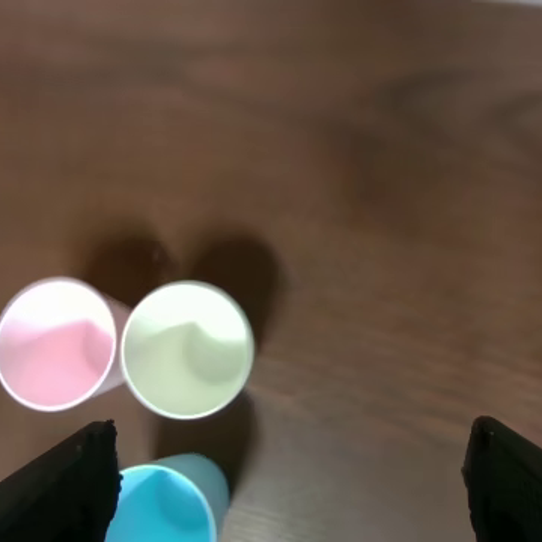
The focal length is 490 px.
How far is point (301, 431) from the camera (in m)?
0.348
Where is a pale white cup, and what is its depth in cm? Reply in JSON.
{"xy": [185, 339], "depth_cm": 32.3}
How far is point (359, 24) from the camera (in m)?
0.394
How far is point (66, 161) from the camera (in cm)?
40.1
